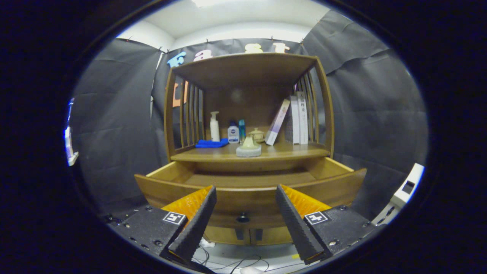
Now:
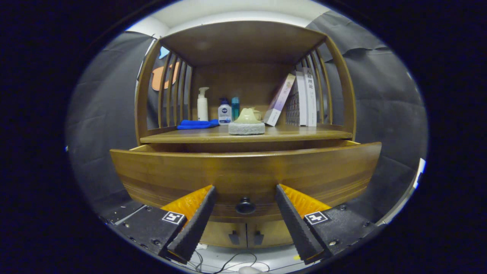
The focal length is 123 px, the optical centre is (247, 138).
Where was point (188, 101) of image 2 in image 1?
[202, 119]
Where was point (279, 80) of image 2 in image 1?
[278, 101]
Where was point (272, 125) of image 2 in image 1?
[271, 144]
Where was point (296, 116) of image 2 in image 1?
[291, 135]
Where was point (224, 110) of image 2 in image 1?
[233, 131]
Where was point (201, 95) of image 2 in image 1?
[213, 118]
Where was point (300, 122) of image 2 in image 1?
[294, 141]
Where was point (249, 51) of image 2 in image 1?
[251, 77]
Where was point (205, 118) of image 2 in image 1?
[217, 139]
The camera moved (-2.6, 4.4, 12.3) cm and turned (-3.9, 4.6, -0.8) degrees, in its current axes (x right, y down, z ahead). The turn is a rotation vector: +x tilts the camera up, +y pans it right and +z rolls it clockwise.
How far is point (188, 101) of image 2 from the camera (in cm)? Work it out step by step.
Same point in image 1: (202, 119)
Lens distortion: too large to triangulate
Depth by eye ≈ 51.5 cm
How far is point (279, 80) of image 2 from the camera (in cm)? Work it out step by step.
Same point in image 1: (278, 101)
Lens distortion: too large to triangulate
Depth by eye ≈ 51.5 cm
